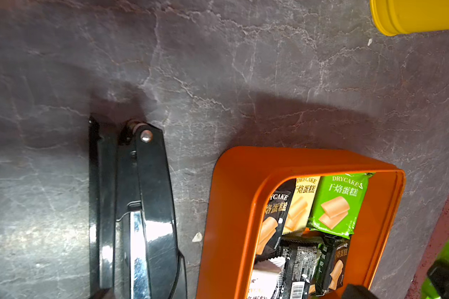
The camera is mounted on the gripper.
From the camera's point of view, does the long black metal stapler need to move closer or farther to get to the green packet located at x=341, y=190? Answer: farther
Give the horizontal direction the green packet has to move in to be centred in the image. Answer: left
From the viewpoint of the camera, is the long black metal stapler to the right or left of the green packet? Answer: left
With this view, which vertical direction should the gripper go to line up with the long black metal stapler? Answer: up
